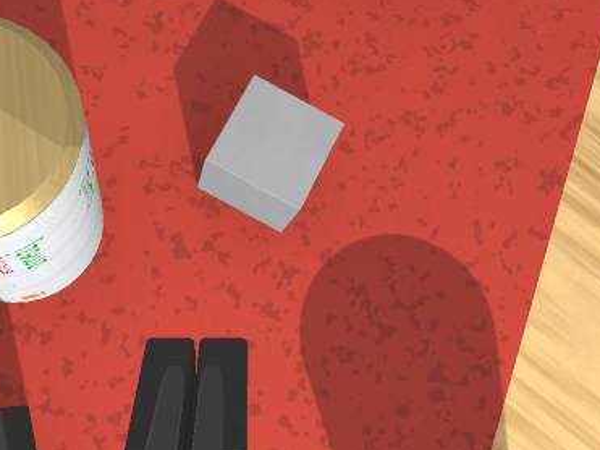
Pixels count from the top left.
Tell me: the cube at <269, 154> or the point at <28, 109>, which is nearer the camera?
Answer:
the point at <28, 109>
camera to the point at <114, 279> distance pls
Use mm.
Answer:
304 mm
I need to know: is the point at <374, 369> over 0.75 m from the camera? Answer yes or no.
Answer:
no
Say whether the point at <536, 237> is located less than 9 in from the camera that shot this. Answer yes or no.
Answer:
no
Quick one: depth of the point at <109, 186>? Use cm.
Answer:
31.2 cm
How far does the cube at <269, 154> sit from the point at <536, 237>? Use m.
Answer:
0.139 m
